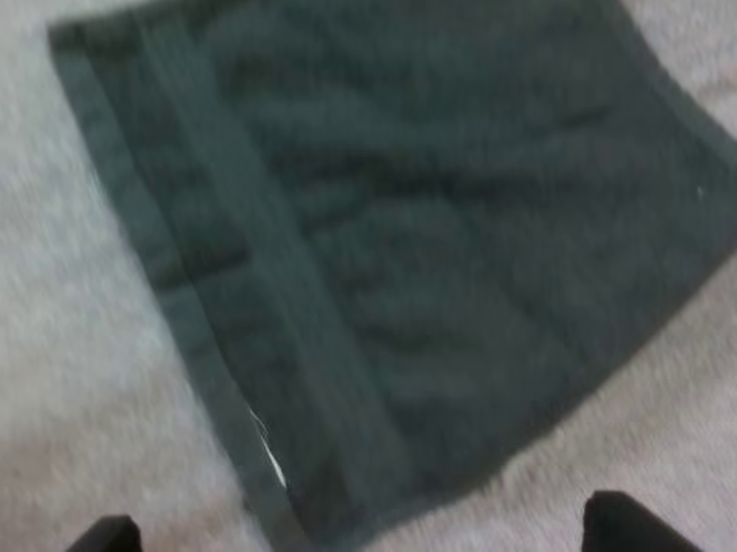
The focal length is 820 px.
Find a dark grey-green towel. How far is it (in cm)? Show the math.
Position in the image: (417, 190)
Edges: (162, 306), (669, 78)
Size in the image = sqrt((669 - 162)**2 + (306 - 78)**2) = 556 px
Real size ~ 27.6 cm
Depth = focal length * real size / size in the image = 820 * 27.6 / 556 = 40.7 cm
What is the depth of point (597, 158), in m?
0.403
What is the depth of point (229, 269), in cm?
36.2
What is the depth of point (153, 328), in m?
0.351
